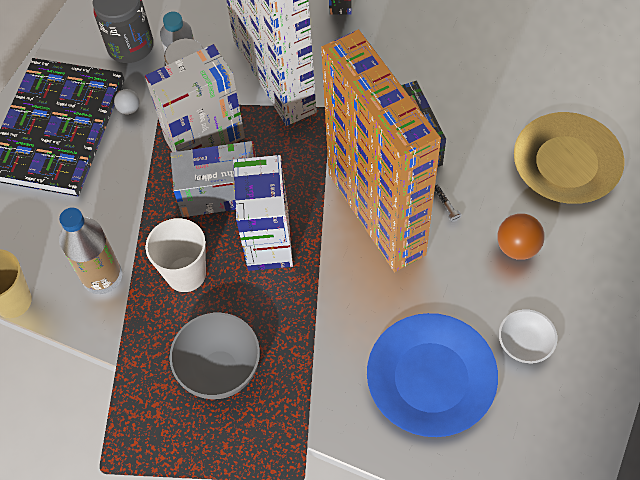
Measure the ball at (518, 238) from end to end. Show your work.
Actual size: about 6.4 cm
Edge pixels: (504, 252), (537, 220)
Size in the image = sqrt((537 - 504)^2 + (252 - 220)^2) = 46 px
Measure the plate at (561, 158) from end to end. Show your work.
Actual size: about 16.4 cm
Edge pixels: (514, 158), (623, 158)
Size in the image = 623 - 514 = 109 px
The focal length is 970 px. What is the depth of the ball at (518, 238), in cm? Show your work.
Distance = focal length * actual size / size in the image = 970 * 6.4 / 46 = 135.0 cm
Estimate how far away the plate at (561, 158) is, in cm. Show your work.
Distance = focal length * actual size / size in the image = 970 * 16.4 / 109 = 145.9 cm
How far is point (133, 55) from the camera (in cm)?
159.6
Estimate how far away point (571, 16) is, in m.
1.627
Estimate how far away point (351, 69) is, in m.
1.209
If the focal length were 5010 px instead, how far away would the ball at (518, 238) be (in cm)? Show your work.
Distance = focal length * actual size / size in the image = 5010 * 6.4 / 46 = 697.0 cm
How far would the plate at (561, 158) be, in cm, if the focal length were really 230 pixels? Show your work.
Distance = focal length * actual size / size in the image = 230 * 16.4 / 109 = 34.6 cm
